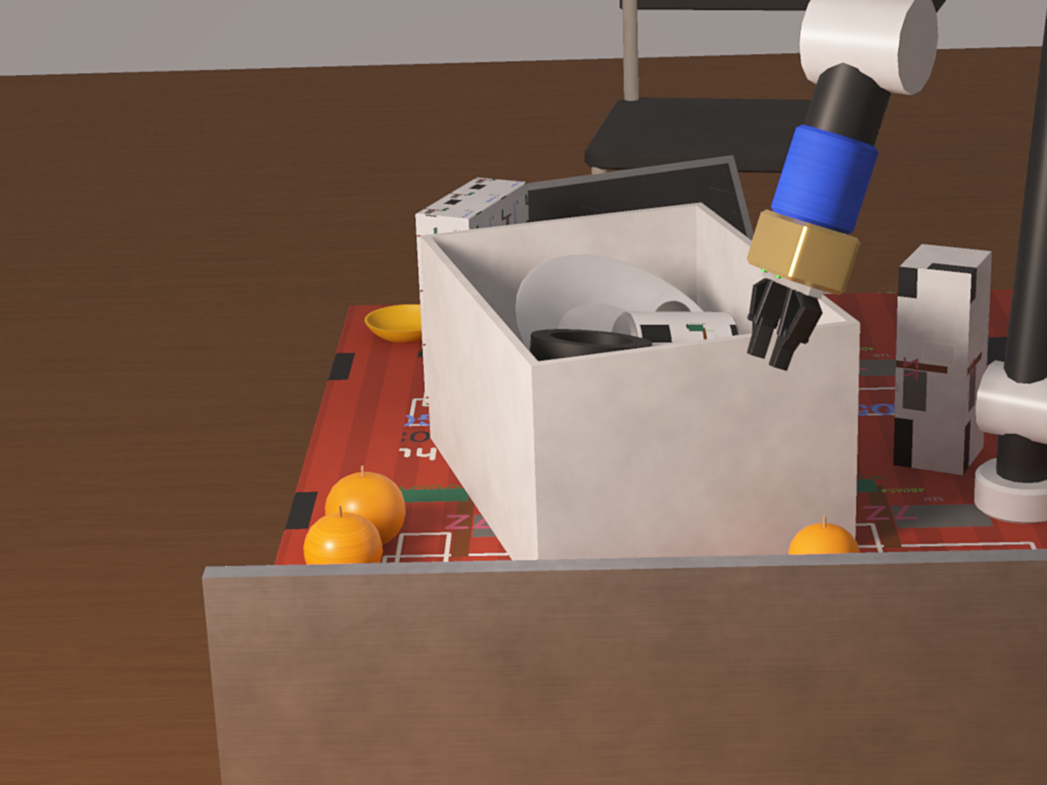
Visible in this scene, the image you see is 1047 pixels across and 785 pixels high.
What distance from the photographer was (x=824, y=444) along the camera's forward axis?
1.994m

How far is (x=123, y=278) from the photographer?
485.5 cm

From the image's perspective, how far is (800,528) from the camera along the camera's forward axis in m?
2.017

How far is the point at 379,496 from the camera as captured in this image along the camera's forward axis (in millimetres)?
2047

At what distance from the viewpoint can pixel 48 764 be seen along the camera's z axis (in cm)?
293.8

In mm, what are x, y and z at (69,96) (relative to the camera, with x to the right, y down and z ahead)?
(-1311, -855, 6463)

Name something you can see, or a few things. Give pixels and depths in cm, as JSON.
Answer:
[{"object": "bowl", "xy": [397, 323], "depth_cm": 264.6}]

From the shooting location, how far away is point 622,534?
6.456 feet

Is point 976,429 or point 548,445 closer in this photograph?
point 548,445

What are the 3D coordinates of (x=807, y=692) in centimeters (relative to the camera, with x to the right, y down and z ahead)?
(22.4, 23.7, 176.6)

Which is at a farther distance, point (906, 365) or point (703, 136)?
point (703, 136)

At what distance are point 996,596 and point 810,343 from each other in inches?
12.65

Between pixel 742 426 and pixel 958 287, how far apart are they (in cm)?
30.1

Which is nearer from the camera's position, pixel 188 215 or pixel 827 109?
pixel 827 109

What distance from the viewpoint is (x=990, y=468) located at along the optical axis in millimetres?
2116

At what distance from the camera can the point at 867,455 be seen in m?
2.244

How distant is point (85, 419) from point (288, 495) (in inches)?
21.91

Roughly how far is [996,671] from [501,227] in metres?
0.750
